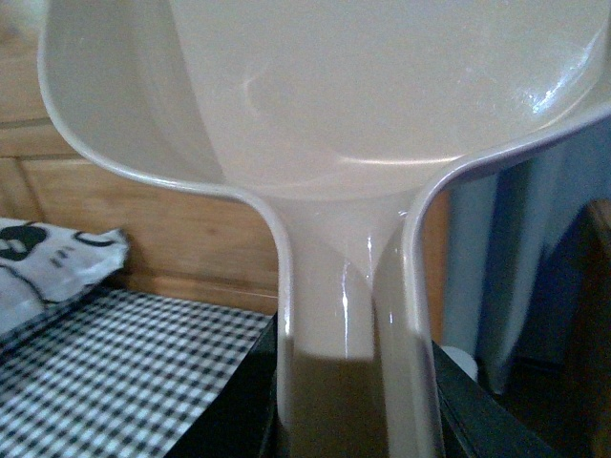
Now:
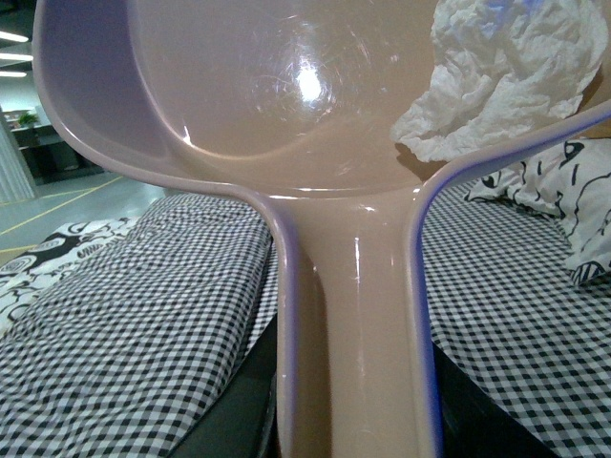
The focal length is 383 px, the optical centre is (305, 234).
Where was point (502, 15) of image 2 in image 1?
out of view
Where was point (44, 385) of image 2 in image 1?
out of view
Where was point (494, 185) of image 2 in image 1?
hidden
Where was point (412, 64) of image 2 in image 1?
out of view
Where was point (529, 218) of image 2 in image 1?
hidden
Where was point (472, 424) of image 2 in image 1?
on the gripper
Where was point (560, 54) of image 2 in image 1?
out of view
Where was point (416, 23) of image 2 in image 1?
out of view
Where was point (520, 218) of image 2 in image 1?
hidden
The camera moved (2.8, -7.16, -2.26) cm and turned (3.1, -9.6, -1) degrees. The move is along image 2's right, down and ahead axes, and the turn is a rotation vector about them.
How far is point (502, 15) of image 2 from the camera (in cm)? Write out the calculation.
In image 1: out of view, so can't triangulate
Depth: about 11.4 cm
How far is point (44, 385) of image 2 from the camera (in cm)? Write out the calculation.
In image 1: out of view, so can't triangulate
Depth: about 55.5 cm
